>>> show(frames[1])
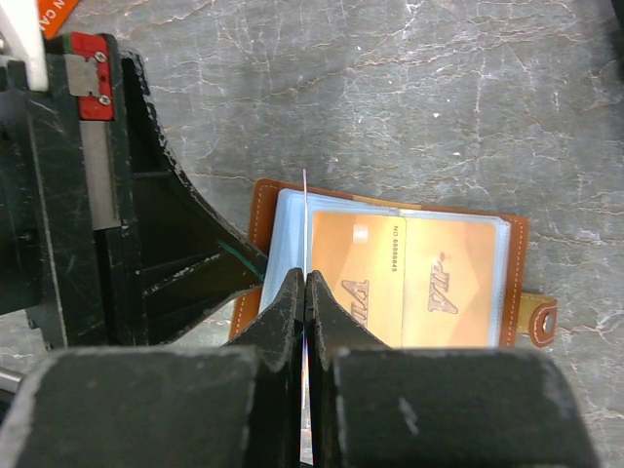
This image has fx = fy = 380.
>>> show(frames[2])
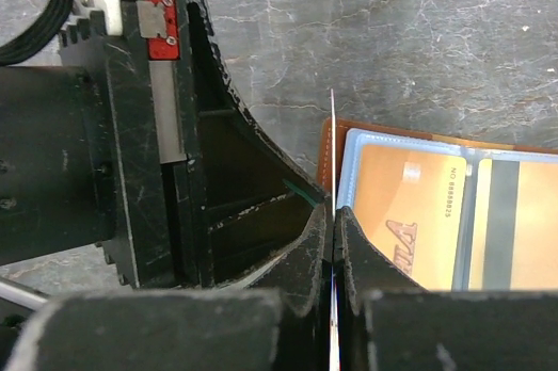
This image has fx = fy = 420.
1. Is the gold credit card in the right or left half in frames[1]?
right
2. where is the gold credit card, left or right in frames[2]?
right
